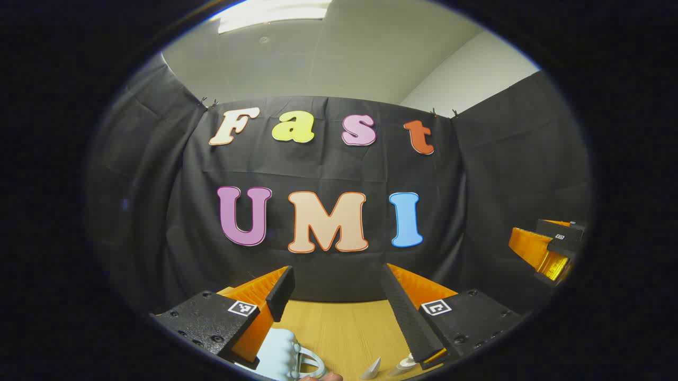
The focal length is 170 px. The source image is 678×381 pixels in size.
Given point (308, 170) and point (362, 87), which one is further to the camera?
point (362, 87)

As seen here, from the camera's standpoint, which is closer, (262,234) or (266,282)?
(266,282)

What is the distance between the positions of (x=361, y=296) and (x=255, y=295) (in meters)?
0.776

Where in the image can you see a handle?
(317, 359)

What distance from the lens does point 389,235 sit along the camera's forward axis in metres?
0.727

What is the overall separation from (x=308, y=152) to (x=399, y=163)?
45.7cm

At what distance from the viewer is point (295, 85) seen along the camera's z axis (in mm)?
1952

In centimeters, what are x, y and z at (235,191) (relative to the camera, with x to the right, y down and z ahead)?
(-47.5, -1.3, 67.7)

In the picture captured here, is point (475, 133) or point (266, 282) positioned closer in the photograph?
point (266, 282)

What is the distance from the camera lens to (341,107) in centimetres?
86.8

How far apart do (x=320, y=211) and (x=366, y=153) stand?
395mm

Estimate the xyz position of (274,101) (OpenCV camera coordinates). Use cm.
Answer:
(-40.1, -65.6, 85.8)

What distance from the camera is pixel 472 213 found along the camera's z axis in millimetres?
681

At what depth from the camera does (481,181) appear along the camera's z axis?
2.330ft

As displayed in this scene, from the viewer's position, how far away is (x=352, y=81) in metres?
1.865

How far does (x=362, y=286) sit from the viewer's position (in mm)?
675

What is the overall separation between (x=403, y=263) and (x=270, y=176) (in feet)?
2.511

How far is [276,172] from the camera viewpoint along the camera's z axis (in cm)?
73.0
